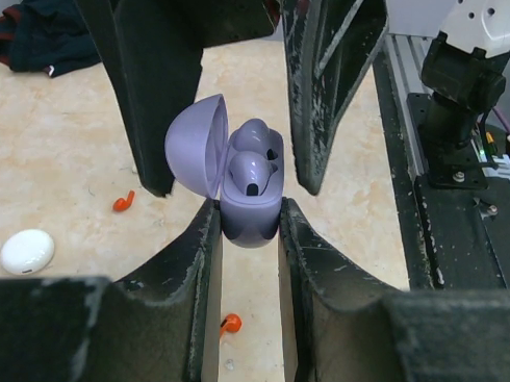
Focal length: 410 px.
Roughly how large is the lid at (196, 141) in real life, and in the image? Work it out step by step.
Actual size ≈ 3.1 cm
Edges: (196, 102), (196, 193)
Apparent size = 193 - 102 = 91 px
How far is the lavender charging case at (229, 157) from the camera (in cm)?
13.2
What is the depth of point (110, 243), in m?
0.43
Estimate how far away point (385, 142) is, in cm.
57.7
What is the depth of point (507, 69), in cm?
70.5
